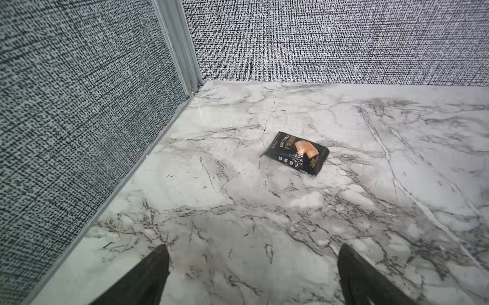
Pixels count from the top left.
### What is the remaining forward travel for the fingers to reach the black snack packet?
13.7 cm.

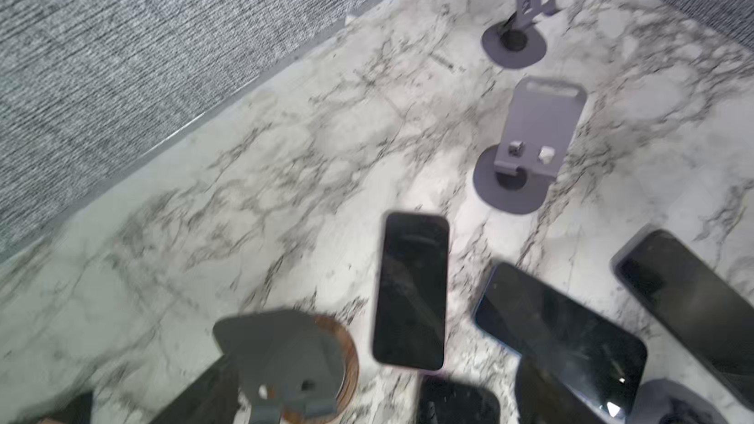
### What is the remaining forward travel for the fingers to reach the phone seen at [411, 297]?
17.0 cm.

